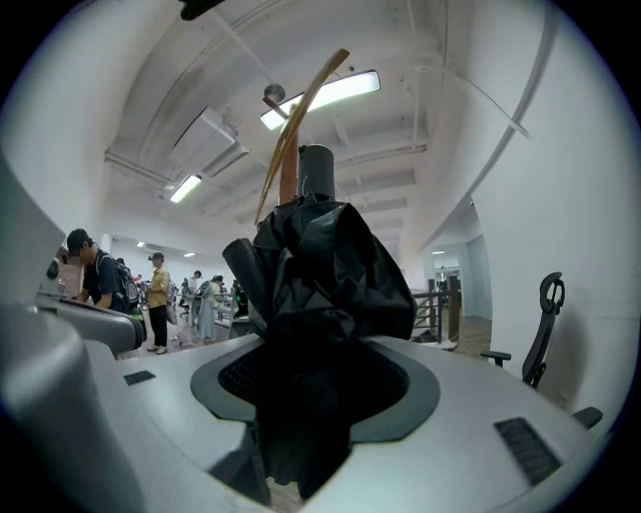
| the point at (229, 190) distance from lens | 3.0 m |
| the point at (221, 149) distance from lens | 1.4 m |
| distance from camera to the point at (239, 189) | 3.1 m |
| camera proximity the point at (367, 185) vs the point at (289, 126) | The point at (289, 126) |
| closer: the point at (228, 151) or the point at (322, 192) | The point at (322, 192) |
